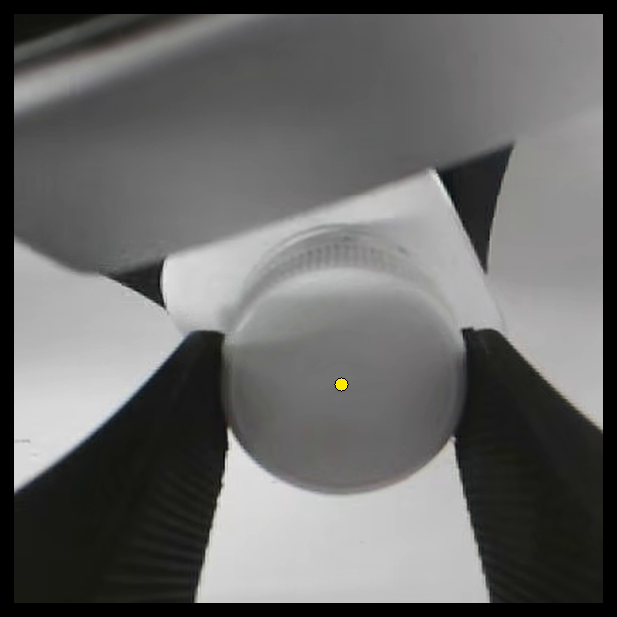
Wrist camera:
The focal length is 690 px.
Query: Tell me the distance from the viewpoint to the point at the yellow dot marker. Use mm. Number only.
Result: 109
